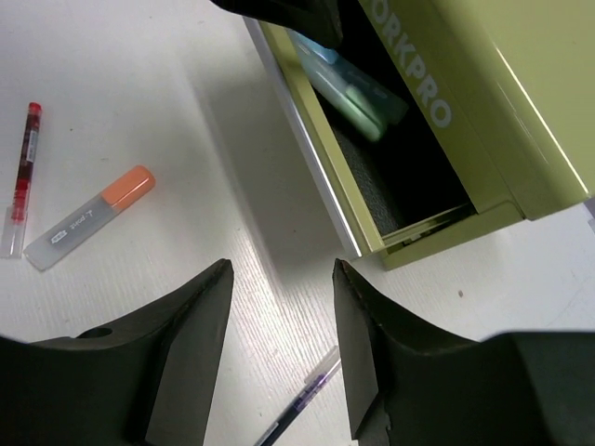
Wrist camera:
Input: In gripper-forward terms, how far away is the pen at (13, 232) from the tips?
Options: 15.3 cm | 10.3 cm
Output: 10.3 cm
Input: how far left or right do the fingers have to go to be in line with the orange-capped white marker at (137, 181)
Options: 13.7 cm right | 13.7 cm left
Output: 13.7 cm left
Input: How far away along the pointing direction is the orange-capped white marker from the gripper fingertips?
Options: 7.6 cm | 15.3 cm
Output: 15.3 cm
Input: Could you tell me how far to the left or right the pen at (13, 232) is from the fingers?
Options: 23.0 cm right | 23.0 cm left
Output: 23.0 cm left
